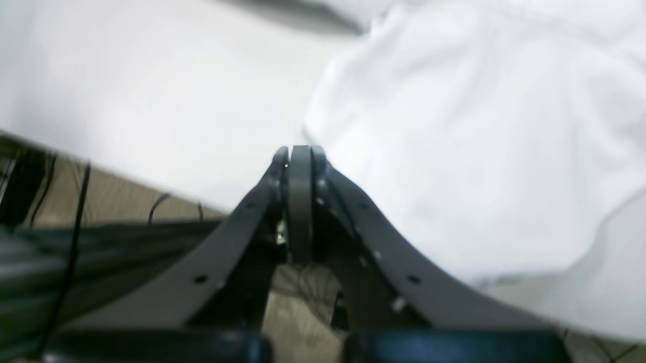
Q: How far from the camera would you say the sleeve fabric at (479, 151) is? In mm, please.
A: 165mm
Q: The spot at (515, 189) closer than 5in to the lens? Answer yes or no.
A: no
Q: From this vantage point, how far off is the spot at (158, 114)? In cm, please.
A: 17.5cm
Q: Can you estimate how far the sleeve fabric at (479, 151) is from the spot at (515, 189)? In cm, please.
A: 3.1cm
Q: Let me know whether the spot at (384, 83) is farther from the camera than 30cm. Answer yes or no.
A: no
